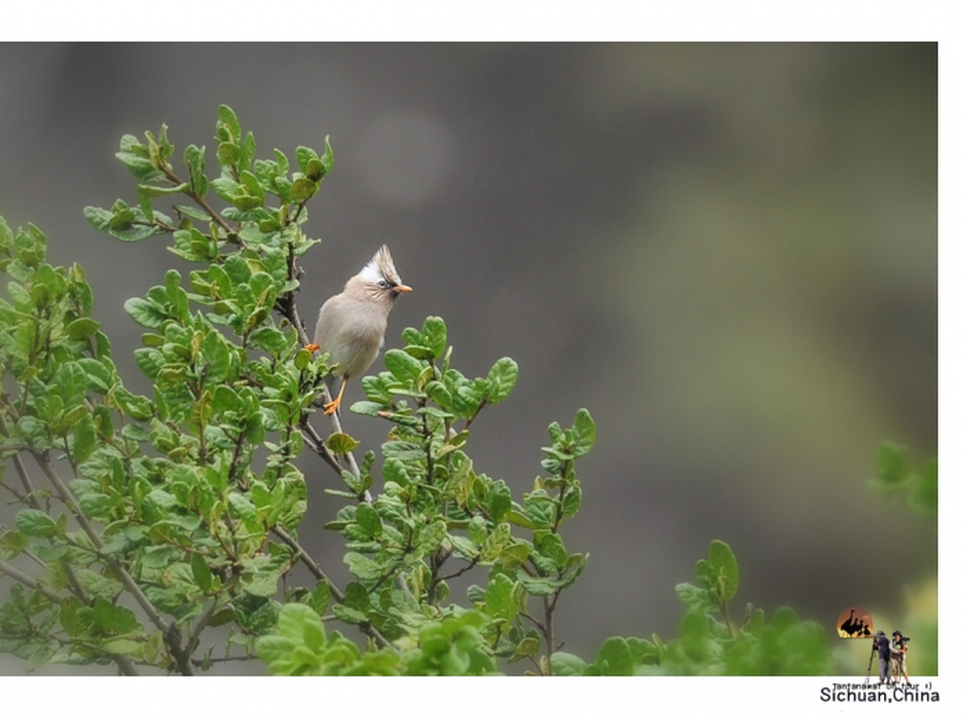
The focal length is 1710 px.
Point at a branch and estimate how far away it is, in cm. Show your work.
Pixel: (118, 567)
Endpoints: (32, 451), (193, 672)
Apparent span = √((193 - 32)² + (672 - 451)²) = 273 px
Real span ≈ 15.2 cm
Depth = focal length × real span / apparent span = 1710 × 15.2 / 273 = 95.2 cm
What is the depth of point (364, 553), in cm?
95.7
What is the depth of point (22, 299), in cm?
96.5
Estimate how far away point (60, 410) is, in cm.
94.0
